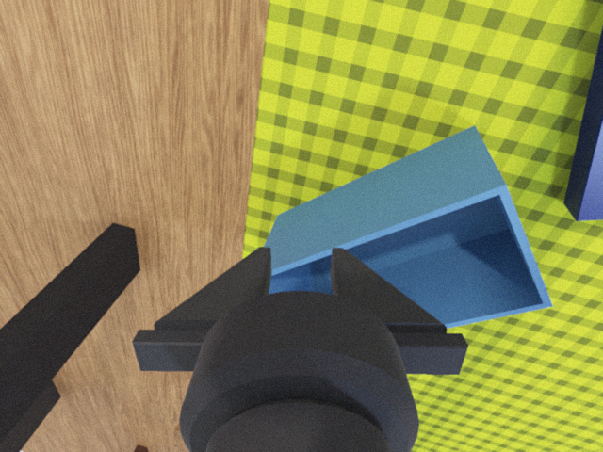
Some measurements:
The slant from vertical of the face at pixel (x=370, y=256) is 90 degrees.
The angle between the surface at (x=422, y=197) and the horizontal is 90 degrees.
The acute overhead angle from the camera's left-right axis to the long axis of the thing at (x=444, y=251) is 33 degrees.
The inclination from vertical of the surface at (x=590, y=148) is 2 degrees.
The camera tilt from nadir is 38 degrees.
